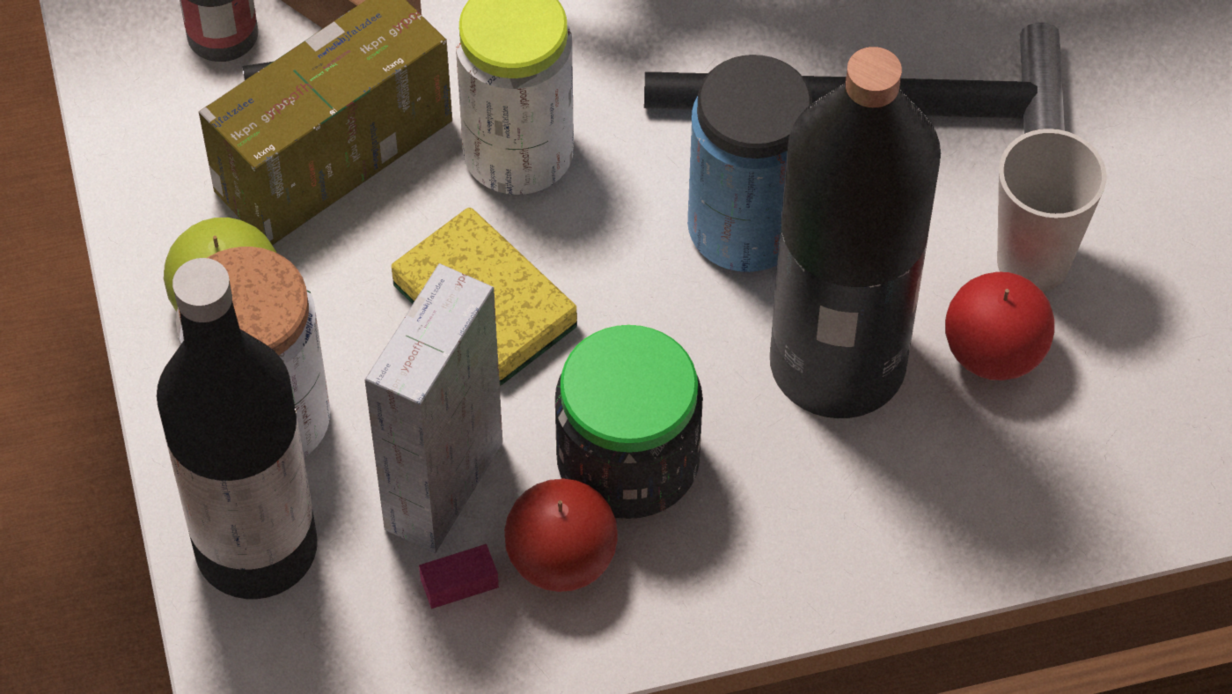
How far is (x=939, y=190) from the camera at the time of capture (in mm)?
2038

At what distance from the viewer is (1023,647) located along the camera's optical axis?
2.604 metres

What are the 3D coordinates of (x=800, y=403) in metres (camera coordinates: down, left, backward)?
(0.036, -0.117, -1.948)

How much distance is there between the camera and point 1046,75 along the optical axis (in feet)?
6.739

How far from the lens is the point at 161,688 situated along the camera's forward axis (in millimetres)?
2583

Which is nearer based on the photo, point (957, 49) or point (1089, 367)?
point (1089, 367)

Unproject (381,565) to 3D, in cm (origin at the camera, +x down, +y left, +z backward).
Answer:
(13.4, 14.4, -189.2)

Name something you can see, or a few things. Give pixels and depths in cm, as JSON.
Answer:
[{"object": "bottle", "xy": [853, 241], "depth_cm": 177.4}]

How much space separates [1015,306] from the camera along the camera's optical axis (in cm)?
191.7

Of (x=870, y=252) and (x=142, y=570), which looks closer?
(x=870, y=252)

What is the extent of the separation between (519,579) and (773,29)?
453 mm

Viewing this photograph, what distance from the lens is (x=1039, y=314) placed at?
6.302 feet

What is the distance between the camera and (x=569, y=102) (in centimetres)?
198.3

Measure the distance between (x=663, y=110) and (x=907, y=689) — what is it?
2.337 feet

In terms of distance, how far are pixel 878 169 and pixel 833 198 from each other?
32 mm

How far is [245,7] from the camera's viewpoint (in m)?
2.058

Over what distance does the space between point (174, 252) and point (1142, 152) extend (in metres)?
0.643

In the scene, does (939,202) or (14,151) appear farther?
(14,151)
